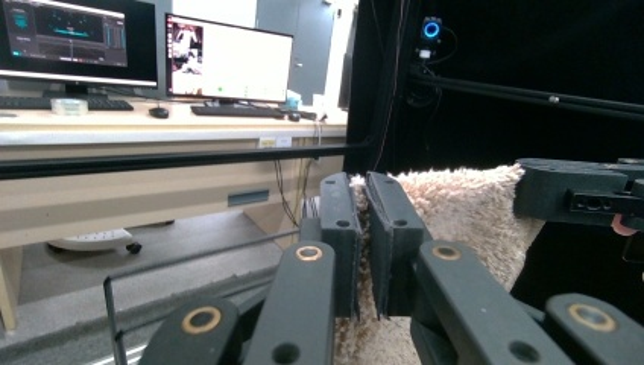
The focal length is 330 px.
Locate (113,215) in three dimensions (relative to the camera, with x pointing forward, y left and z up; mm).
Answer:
(1221, 776, -125)

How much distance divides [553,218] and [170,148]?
49.62 inches

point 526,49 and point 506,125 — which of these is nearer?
point 526,49

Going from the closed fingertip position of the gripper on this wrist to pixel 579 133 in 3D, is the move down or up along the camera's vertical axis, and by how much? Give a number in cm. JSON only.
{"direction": "up", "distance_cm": 15.3}

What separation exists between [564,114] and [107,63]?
169.1 cm

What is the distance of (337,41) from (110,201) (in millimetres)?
3533

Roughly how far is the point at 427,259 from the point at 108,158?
978 millimetres

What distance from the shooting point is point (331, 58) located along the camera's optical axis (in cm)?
414.7

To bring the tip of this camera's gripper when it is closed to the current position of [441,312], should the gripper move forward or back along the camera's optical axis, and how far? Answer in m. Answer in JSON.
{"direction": "back", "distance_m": 0.054}

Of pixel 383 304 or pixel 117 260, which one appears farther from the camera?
pixel 117 260

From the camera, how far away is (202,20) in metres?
1.444

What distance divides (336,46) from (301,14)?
59.4cm

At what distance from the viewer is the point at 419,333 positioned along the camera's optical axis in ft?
0.238

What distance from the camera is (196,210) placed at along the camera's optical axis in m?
1.409

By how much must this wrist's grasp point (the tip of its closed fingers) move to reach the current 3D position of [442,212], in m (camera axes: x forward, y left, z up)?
(0.016, -0.037, -0.005)

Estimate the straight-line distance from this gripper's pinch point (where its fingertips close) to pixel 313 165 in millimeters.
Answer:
1562

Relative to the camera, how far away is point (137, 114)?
4.132ft

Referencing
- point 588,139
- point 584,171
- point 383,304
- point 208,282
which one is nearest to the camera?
point 383,304

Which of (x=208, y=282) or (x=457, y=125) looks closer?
(x=457, y=125)

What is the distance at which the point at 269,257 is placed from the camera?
173.6 centimetres

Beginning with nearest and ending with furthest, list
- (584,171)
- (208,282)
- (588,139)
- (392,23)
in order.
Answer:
1. (584,171)
2. (588,139)
3. (392,23)
4. (208,282)

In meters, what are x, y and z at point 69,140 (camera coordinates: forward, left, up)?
(1.011, 0.781, 0.128)

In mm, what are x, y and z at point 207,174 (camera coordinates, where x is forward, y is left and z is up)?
(1383, 478, 32)

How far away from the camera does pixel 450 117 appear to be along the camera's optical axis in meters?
1.348

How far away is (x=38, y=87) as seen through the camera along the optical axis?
1345mm

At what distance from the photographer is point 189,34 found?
56.44 inches

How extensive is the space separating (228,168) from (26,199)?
67.6 cm
